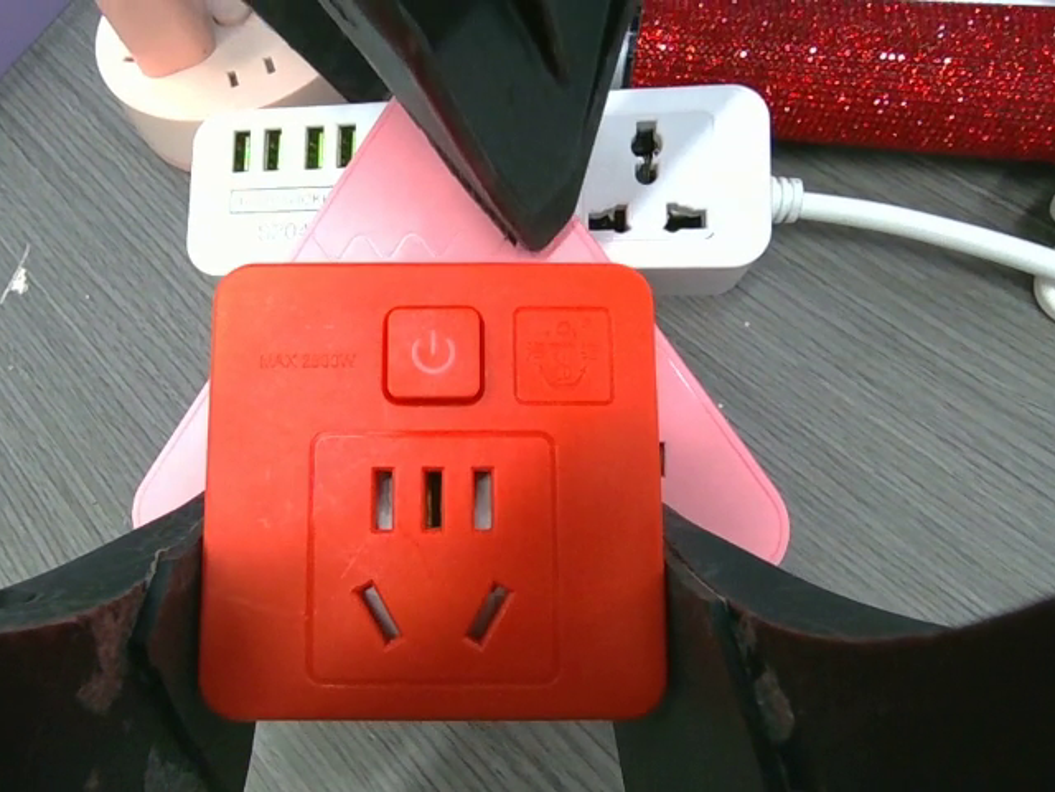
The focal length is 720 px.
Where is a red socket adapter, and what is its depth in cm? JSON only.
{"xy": [431, 584], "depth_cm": 9.4}
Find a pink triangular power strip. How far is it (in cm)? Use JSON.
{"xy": [403, 215], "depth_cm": 15.9}
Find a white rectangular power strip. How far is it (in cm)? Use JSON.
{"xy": [673, 210], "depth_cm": 18.4}
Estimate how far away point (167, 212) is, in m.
0.251
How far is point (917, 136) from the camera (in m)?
0.202
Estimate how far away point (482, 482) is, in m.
0.098
